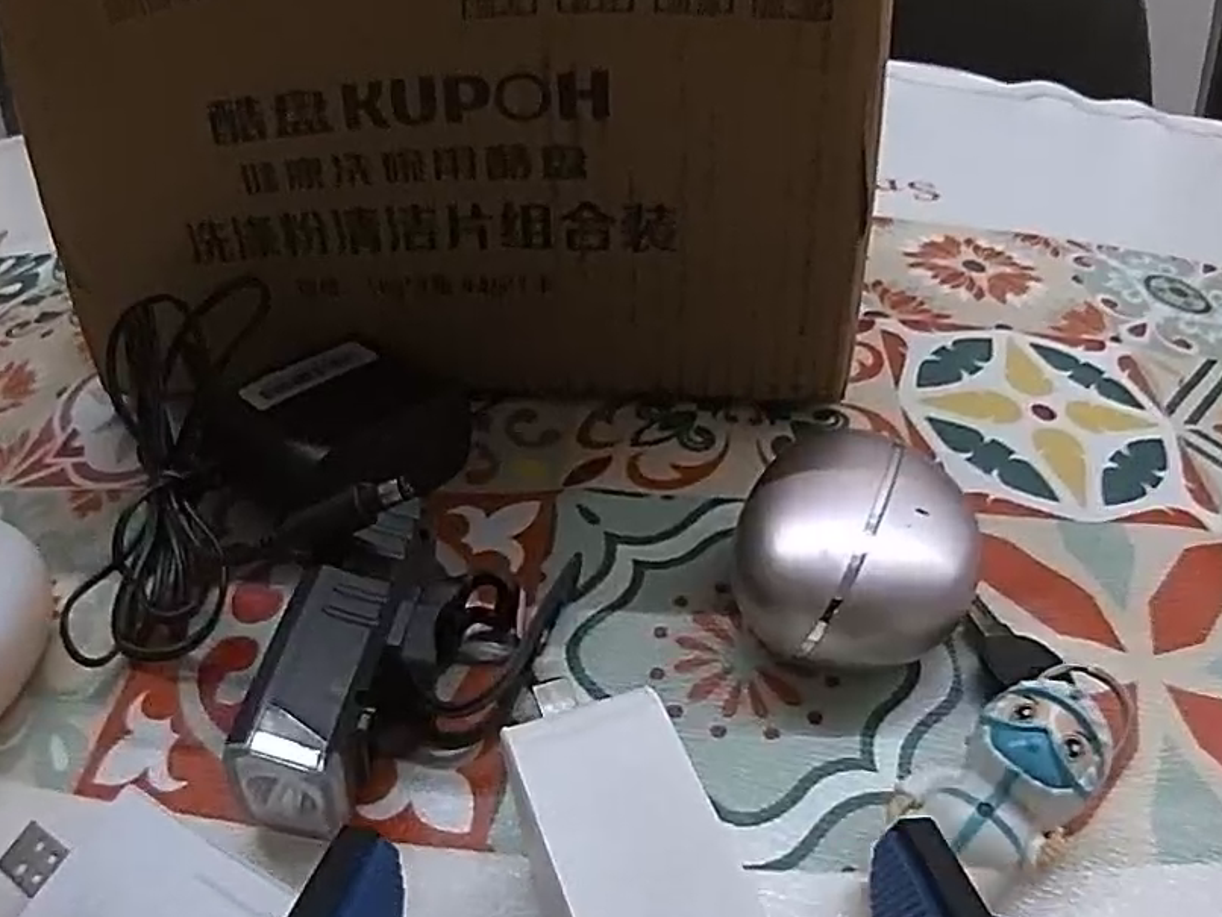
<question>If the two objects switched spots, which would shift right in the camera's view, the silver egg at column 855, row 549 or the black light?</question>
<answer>the black light</answer>
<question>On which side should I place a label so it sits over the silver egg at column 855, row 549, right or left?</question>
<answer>right</answer>
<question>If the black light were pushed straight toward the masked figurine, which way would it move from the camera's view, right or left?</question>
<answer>right</answer>
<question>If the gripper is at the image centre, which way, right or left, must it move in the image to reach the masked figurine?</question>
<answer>right</answer>
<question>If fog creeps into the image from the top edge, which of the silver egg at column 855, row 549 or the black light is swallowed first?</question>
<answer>the silver egg</answer>
